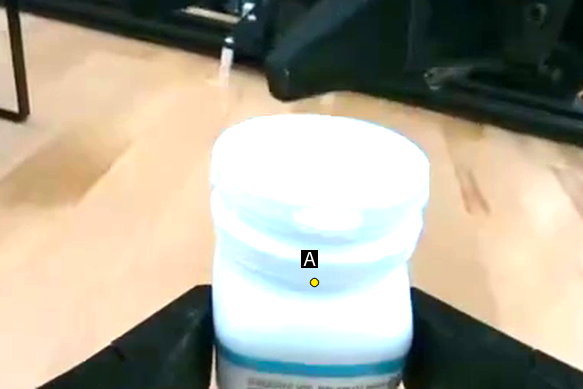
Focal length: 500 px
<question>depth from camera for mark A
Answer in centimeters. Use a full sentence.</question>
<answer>In camera coordinates, mark A has a depth of 8.0 centimeters.</answer>
